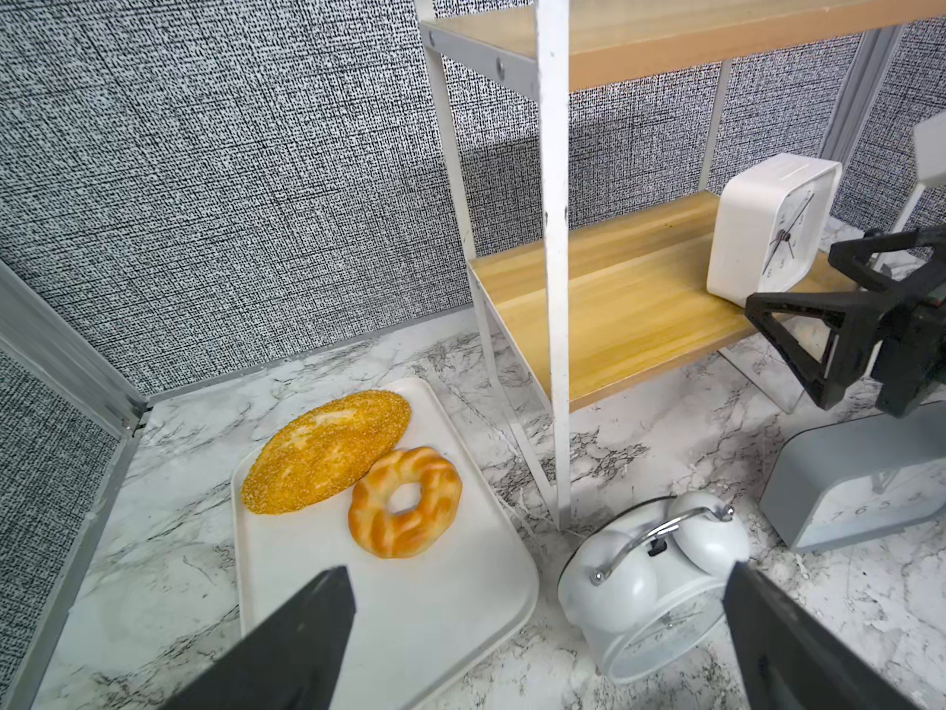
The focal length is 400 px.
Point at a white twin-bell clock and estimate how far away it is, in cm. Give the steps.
Position in the image: (651, 585)
Endpoints: (580, 629), (743, 524)
Size in pixels = √((743 − 580)² + (629 − 524)²) = 194 px
True size ≈ 10.9 cm
Depth = focal length × true size / size in pixels = 400 × 10.9 / 194 = 22.5 cm
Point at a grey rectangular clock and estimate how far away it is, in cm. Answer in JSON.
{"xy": [873, 481], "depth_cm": 27.6}
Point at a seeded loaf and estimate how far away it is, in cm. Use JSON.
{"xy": [325, 452], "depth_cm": 37.5}
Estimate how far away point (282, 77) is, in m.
0.432
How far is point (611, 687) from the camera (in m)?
0.281
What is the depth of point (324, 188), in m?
0.503
